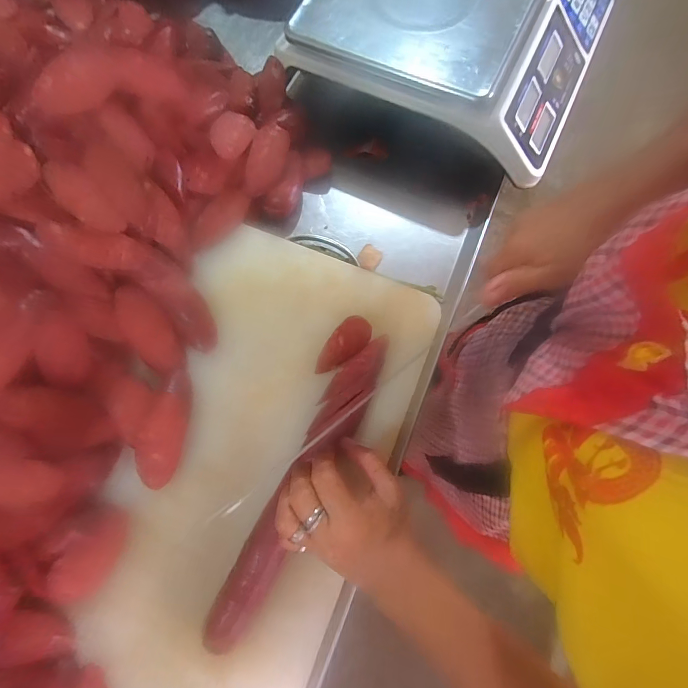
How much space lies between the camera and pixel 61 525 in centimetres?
31.9

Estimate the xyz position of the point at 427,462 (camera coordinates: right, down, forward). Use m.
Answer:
(0.126, 0.180, 0.571)

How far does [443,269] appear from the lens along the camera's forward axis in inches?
16.72

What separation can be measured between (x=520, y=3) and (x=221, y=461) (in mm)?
565

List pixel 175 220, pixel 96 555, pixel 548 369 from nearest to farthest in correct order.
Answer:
pixel 548 369
pixel 96 555
pixel 175 220

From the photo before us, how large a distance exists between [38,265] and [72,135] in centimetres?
12.1

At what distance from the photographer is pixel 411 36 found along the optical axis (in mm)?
388

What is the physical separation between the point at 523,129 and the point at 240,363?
0.387m

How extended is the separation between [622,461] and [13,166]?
18.11 inches

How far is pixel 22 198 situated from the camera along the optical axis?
1.035ft

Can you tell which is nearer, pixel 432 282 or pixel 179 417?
pixel 179 417

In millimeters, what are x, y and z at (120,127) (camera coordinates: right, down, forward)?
(-212, -206, 357)

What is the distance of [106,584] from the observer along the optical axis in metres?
0.328

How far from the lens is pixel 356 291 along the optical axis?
0.398 meters

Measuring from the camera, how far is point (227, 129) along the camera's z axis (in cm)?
39.7

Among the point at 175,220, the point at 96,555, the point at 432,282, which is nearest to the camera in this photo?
the point at 96,555

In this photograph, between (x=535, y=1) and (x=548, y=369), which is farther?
(x=535, y=1)

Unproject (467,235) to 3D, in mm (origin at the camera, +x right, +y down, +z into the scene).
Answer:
(141, -124, 429)

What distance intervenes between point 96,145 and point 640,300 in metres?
0.444

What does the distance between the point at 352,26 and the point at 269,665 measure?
0.612 m

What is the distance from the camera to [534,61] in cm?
41.3

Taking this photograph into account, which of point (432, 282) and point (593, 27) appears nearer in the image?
point (432, 282)

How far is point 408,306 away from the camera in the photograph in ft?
1.291
